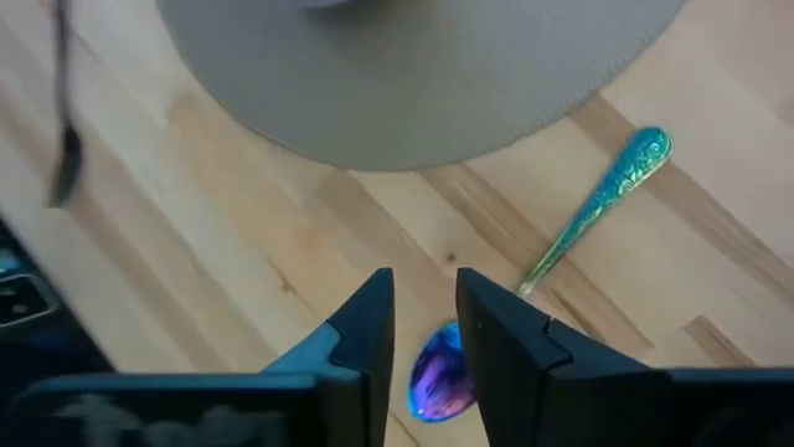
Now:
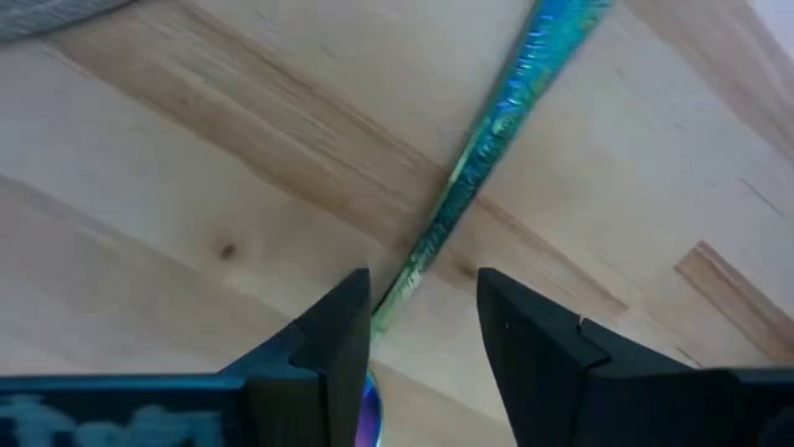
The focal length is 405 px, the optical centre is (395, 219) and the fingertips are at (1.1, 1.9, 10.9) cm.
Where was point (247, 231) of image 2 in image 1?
[461, 251]
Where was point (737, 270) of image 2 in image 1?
[730, 341]
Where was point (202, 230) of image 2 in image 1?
[442, 245]
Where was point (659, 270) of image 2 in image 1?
[672, 326]
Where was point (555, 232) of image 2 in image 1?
[607, 288]
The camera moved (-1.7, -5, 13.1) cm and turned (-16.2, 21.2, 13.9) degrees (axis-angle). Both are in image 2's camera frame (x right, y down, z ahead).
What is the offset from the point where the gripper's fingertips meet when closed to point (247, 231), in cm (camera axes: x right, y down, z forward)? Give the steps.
Same point in image 1: (461, 251)
Lens distortion: small
Without the rotation = (461, 251) rotated by (16.2, -21.2, -13.9) degrees = (301, 136)
Shift in y = 136 - 231 = -95 px
Pixels from centre = 136 - 219 = -83 px
Depth = (focal length · move down - pixels from centre · move ahead) / shift = (405 · (-5) - (-83) · 13.1) / (-95) = (-2025 - (-1087.3)) / (-95) = -937.7 / (-95) = 9.9 cm
Right of the camera = (x - centre x) · depth / focal length = (247 - 395) · 9.9 / 405 = -3.6 cm
Down from the camera = (y - centre y) · depth / focal length = (231 - 219) · 9.9 / 405 = 0.3 cm
From the fingertips = (right, down, depth) - fingertips = (-3.6, 0.3, 9.9) - (1.1, 1.9, 10.9) = (-4.7, -1.6, -1.0) cm
Would the fingertips close on that exact spot? no
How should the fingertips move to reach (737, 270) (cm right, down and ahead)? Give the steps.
Same point in image 1: (730, 341)
Lens distortion: small
Without the rotation = (730, 341) rotated by (16.2, -21.2, -13.9) degrees = (529, 161)
Shift in x = 529 - 737 = -208 px
Pixels from centre = 529 - 395 = 134 px
Depth = (focal length · move right - pixels from centre · move ahead) / shift = (405 · (-1.7) - 134 · 13.1) / (-208) = (-688.5 - 1755.4) / (-208) = -2443.9 / (-208) = 11.7 cm
Right of the camera ≈ 10.1 cm
Down from the camera ≈ 1.5 cm
From the fingertips = (right, down, depth) - fingertips = (10.1, 1.5, 11.7) - (1.1, 1.9, 10.9) = (9.0, -0.4, 0.8) cm
Would the fingertips close on that exact spot? no
